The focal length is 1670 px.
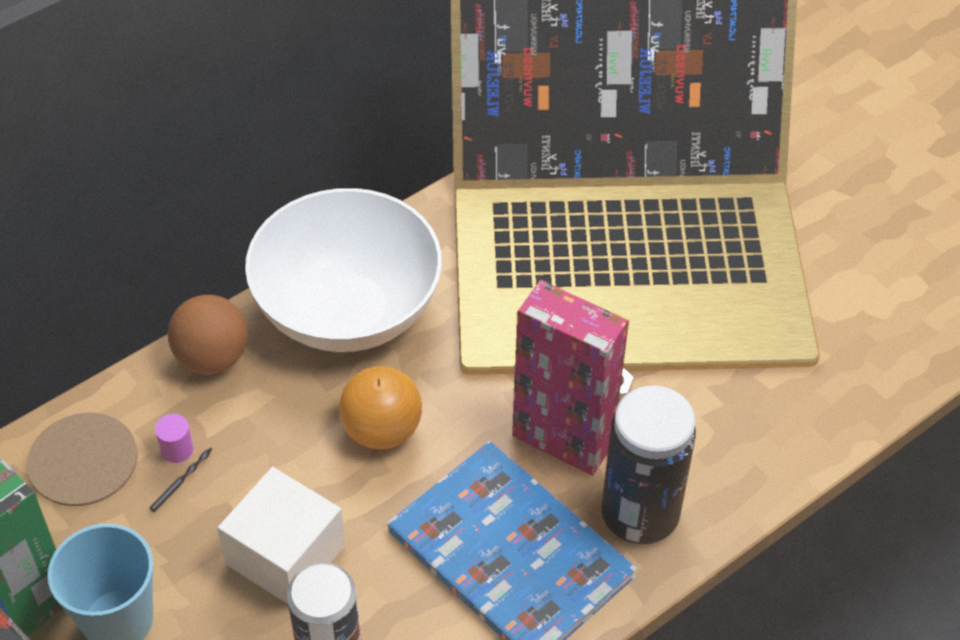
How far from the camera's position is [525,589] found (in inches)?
55.69

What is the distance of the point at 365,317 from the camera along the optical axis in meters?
1.606

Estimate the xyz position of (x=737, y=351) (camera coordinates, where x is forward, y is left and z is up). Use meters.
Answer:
(1.574, -0.242, -0.030)

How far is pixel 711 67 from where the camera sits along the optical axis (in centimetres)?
165.8

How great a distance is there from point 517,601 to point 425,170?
2.628ft

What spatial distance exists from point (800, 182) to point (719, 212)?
0.104 metres

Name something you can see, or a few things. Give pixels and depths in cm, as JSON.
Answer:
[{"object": "box", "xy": [280, 532], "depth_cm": 139.2}, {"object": "cup", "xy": [105, 582], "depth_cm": 141.2}]

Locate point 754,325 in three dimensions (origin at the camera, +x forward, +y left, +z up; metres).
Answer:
(1.593, -0.261, -0.005)

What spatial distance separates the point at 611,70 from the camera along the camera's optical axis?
1.656 metres

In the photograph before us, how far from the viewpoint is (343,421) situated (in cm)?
148.9

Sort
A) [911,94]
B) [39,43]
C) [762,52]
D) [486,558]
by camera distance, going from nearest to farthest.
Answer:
[486,558] → [39,43] → [762,52] → [911,94]

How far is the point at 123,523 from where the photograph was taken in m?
1.468

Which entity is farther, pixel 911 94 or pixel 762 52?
pixel 911 94

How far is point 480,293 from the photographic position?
5.298 ft

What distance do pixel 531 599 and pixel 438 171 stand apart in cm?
81.6

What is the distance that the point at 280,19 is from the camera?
1737mm

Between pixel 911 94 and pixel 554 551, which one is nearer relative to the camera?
pixel 554 551

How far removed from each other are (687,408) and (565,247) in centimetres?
33.0
